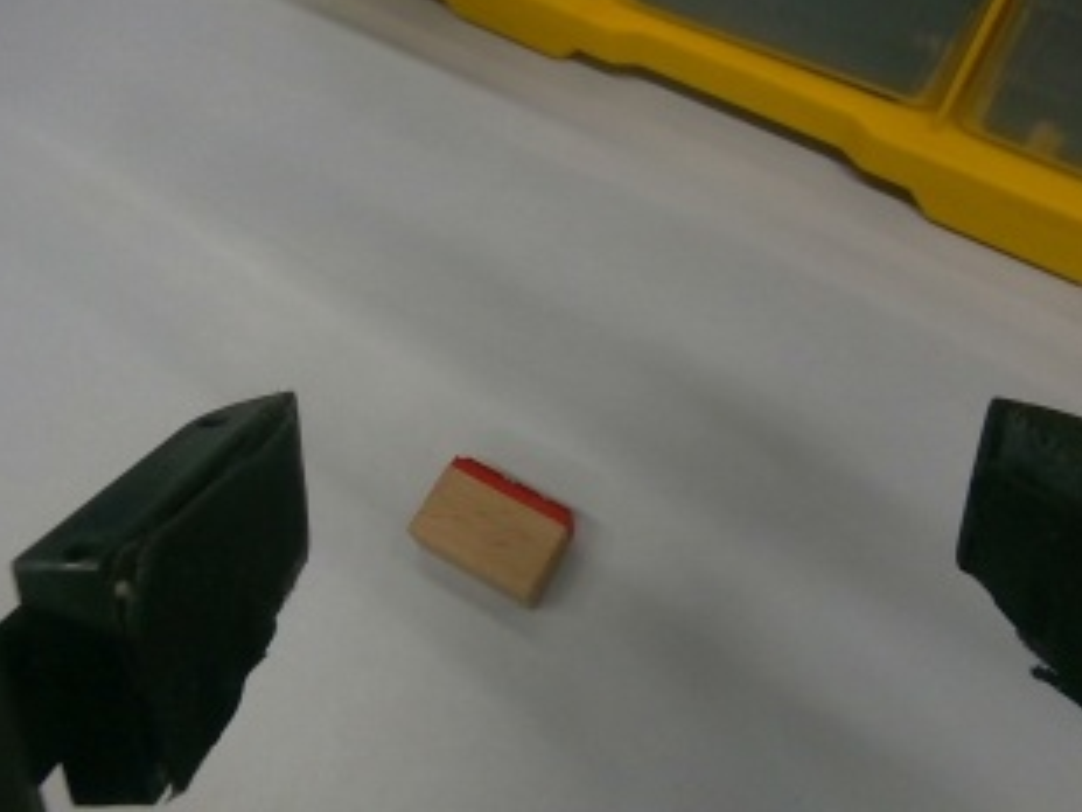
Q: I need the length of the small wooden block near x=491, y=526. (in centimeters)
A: Maybe 3.6 centimeters.
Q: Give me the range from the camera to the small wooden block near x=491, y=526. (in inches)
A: It's roughly 7.5 inches from the lens.
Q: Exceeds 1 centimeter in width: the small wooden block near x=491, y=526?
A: Yes
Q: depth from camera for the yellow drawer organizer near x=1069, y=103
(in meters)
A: I'd estimate 0.197 meters.
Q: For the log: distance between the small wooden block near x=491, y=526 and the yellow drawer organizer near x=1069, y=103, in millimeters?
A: Estimated: 186 millimeters.
